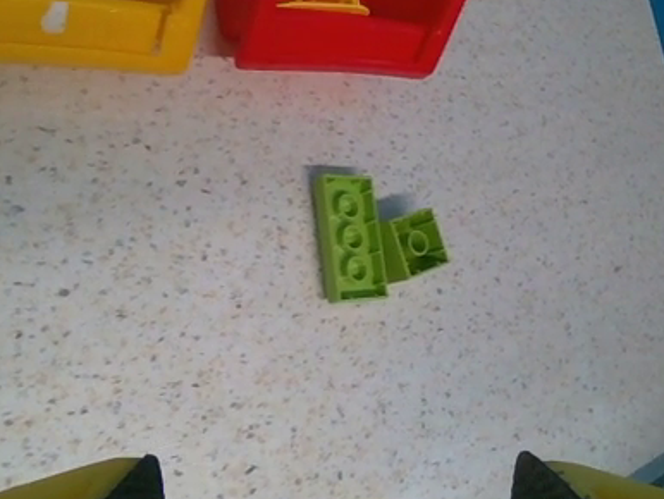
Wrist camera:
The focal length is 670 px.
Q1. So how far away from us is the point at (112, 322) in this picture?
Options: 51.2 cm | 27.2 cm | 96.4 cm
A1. 27.2 cm

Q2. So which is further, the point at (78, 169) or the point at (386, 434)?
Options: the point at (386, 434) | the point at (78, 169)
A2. the point at (386, 434)

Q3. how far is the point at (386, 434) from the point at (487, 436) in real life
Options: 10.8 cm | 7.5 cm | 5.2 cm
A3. 7.5 cm

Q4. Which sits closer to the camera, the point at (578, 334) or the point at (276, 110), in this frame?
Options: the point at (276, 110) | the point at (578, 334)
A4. the point at (276, 110)

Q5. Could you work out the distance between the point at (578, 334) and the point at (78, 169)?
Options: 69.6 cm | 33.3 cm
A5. 33.3 cm

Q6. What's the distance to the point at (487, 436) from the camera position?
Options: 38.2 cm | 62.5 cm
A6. 38.2 cm

